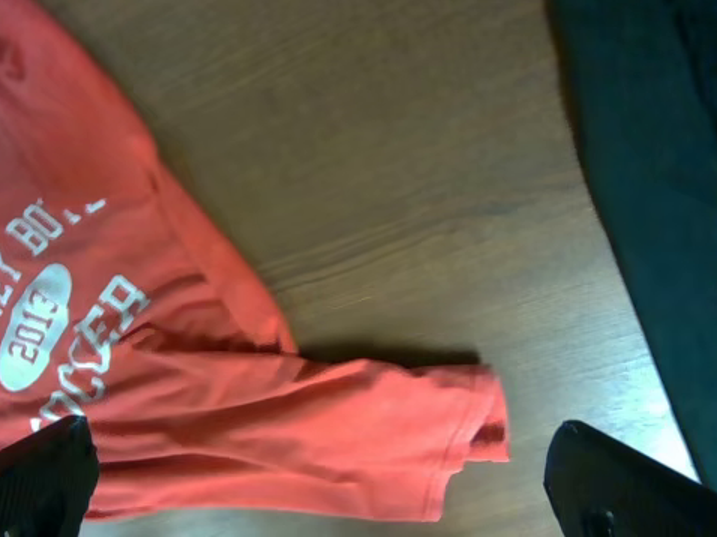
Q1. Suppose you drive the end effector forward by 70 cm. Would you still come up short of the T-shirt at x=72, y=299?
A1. no

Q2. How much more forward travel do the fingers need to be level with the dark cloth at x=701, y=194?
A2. 27.3 cm

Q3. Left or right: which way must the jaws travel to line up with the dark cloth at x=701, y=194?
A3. right

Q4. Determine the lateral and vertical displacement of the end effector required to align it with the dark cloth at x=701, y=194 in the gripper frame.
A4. 27.6 cm to the right / 2.8 cm down

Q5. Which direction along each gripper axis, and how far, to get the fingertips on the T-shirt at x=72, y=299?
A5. 22.9 cm to the left / 14.0 cm down / 31.6 cm forward

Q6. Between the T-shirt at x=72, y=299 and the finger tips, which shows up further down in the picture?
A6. the finger tips

